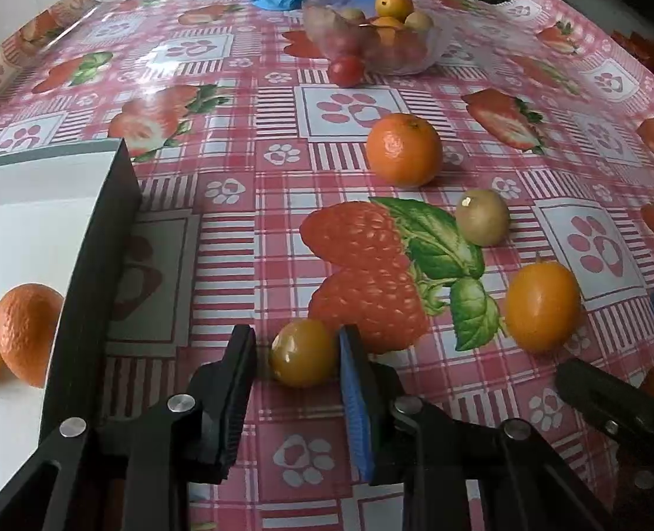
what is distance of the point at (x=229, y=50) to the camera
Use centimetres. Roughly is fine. 27 centimetres
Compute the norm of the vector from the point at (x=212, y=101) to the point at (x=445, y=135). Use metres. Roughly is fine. 0.16 metres
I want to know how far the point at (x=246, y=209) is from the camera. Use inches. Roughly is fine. 6 inches
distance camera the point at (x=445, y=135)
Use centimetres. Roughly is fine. 21 centimetres
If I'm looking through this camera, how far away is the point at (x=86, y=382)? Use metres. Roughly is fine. 0.10 metres
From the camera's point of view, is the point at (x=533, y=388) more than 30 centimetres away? no
